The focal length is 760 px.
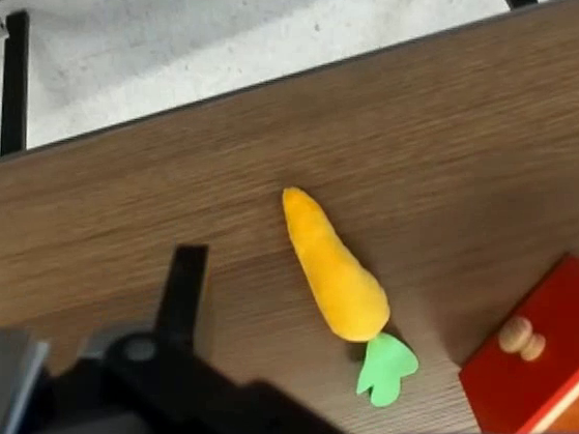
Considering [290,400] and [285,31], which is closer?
[290,400]

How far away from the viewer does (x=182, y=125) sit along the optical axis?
45.9 cm

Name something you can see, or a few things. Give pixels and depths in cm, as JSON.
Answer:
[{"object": "round wooden knob", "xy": [517, 333], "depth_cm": 48.8}]

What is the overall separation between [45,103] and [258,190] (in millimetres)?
774

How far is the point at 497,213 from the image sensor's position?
0.49m

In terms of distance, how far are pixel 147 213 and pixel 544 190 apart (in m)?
0.25

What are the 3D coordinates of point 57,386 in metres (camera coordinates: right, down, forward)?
(-0.034, 0.025, 0.113)

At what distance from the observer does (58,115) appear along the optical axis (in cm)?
116.1

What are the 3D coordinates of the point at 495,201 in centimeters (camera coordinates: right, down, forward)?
(13.2, -1.0, 48.6)

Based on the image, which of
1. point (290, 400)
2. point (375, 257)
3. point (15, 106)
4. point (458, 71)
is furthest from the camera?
point (15, 106)

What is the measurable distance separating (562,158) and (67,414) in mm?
421

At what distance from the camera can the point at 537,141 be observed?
471 millimetres

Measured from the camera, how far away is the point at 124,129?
0.46 m

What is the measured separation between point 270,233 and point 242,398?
1.298ft

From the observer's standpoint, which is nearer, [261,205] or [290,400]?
[290,400]

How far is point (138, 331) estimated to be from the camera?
11.7 cm

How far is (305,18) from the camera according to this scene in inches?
43.83

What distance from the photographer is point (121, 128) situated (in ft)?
1.51
